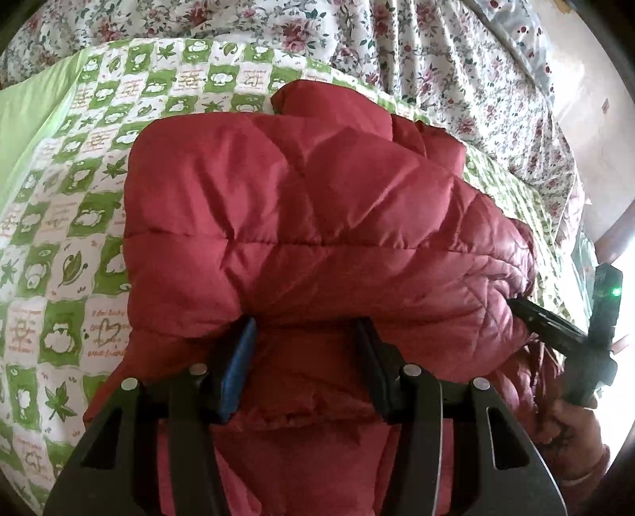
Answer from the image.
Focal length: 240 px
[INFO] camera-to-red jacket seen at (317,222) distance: 103 mm
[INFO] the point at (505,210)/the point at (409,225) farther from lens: the point at (505,210)
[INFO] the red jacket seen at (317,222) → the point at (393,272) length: 43 mm
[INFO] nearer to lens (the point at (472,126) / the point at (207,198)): the point at (207,198)
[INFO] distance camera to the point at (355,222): 104 mm
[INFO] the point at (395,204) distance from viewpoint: 107 mm
